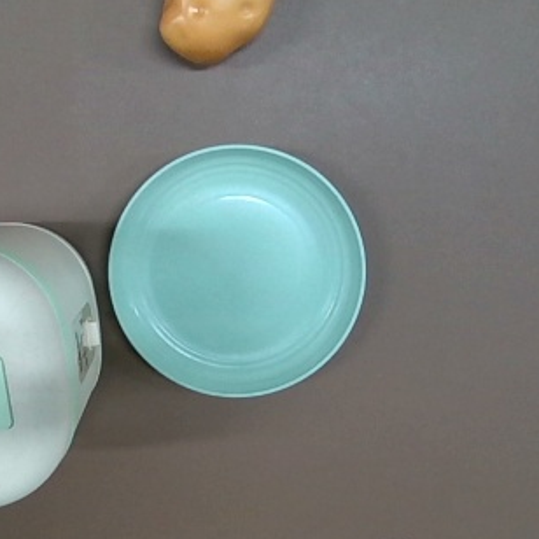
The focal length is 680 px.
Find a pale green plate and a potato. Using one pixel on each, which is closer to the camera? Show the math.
Pale green plate: at (235, 270), depth ≈ 54.3 cm
Potato: at (221, 0), depth ≈ 45.1 cm
Compare the depths: 45.1 < 54.3
Closer: potato
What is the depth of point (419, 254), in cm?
54.6
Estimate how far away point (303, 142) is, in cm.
52.6
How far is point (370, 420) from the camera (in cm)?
57.9
